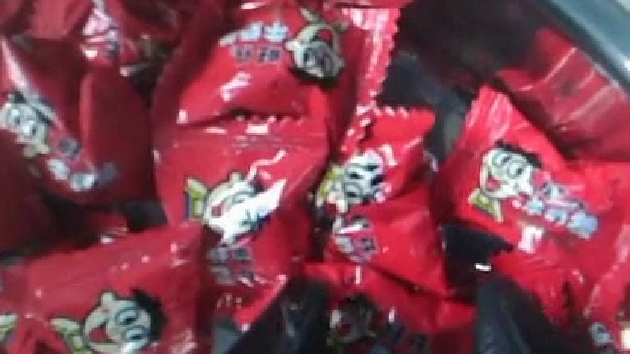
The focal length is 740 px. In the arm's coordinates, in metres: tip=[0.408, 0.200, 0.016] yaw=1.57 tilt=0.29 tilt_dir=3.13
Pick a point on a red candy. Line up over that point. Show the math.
Red candy: pixel (74, 118)
Going straight down, the gripper lands at: (403, 325)
Offset right in the picture: about -0.056 m
Offset up in the picture: about 0.033 m
Picture right, in the arm's axes = (cos(yaw), sin(yaw)) = (cos(1.57), sin(1.57)) = (0.001, 1.000)
Picture up, in the arm's axes = (-sin(yaw), cos(yaw)) = (-1.000, 0.001)
Move = offset right * picture right + offset up * picture up = -0.056 * (0.001, 1.000) + 0.033 * (-1.000, 0.001) = (-0.033, -0.056) m
Goal = tip + move = (0.408, 0.200) + (-0.033, -0.056) = (0.375, 0.144) m
Length of the move = sqrt((-0.033)^2 + (-0.056)^2) = 0.065 m
Lined up to begin with (within 0.02 m)? 0.065 >= 0.02, so no
